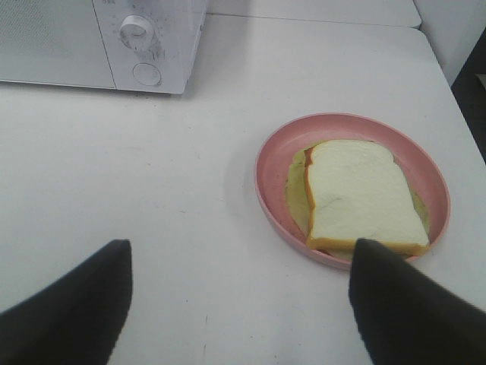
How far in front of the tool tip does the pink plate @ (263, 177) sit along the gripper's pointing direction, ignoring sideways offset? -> around 30.2 centimetres
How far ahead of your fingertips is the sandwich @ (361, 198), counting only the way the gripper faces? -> around 23.6 centimetres
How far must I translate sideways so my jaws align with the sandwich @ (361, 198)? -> 12.1 centimetres to the right
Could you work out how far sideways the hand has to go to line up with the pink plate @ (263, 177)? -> 3.1 centimetres to the right
